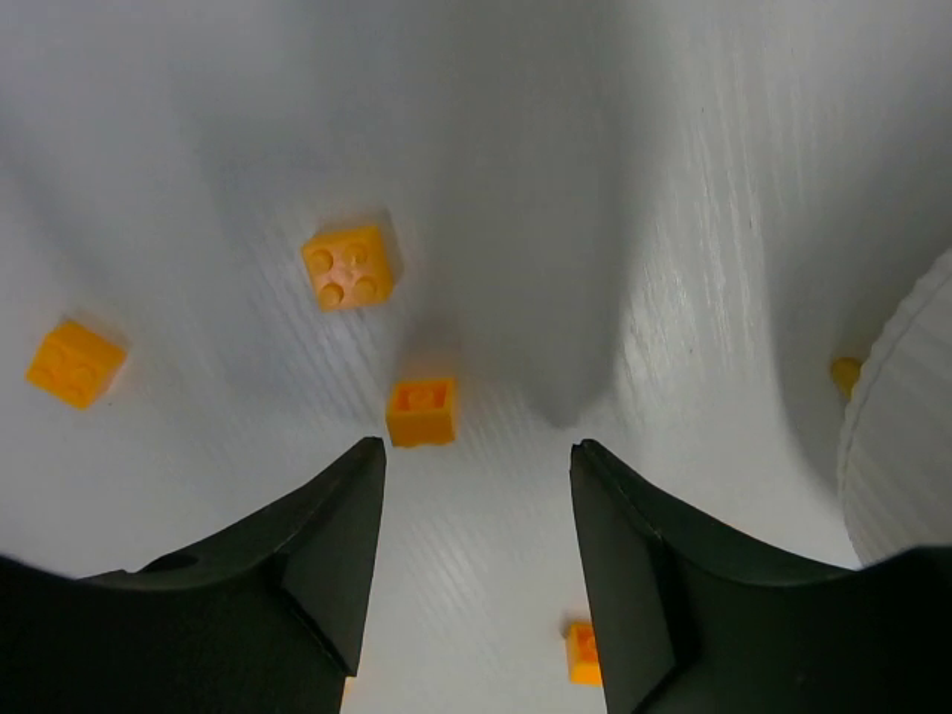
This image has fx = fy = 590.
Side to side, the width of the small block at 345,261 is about 1.8 centimeters.
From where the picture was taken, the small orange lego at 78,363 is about 14.5 centimeters away.
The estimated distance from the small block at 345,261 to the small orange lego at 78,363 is 7.7 centimeters.
